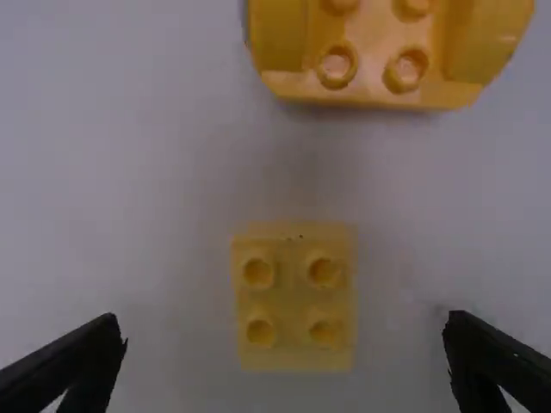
Prompt: Are the gripper fingertips closer than 3 centimetres to the block at pixel (293,297)? Write 1 for yes and 0 for no.
Response: 1

